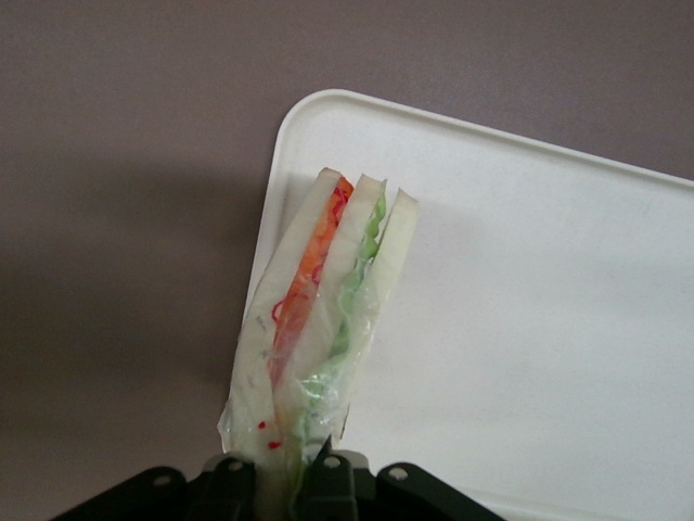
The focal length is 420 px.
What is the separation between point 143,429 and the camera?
0.29m

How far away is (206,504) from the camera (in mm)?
89

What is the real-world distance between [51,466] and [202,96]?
27.0 cm

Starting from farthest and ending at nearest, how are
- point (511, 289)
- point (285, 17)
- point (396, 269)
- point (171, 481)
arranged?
1. point (511, 289)
2. point (285, 17)
3. point (396, 269)
4. point (171, 481)

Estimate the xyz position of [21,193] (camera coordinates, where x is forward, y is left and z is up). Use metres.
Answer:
(0.253, 0.199, 0.044)

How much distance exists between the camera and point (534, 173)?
0.26m

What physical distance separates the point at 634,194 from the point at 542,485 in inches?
8.39

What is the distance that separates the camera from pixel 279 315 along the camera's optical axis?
0.13m

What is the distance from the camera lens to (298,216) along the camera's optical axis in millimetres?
156

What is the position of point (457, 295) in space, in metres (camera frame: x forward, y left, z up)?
(0.273, -0.069, -0.019)

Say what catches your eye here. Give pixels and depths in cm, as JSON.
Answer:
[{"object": "sandwich", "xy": [325, 314], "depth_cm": 13.2}, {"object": "cream tray", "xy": [522, 305], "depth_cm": 27.6}]

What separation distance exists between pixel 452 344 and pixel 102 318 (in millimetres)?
229

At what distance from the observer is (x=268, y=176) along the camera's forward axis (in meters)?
0.25

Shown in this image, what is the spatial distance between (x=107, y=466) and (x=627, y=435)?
1.207 feet

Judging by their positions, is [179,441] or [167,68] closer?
[167,68]

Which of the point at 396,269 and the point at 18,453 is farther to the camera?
the point at 18,453

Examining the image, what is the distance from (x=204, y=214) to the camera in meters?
0.26

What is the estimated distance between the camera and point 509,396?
0.29 metres
